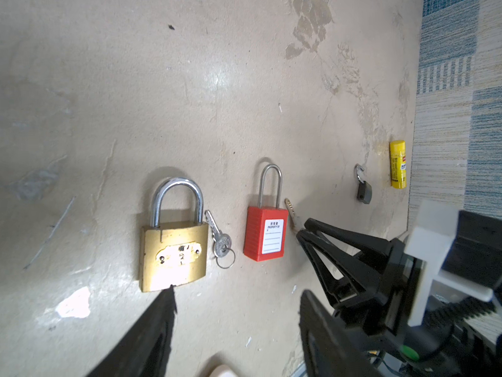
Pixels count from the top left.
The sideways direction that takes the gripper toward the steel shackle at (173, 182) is left.
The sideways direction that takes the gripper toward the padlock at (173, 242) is left.
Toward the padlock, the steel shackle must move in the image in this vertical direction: down.
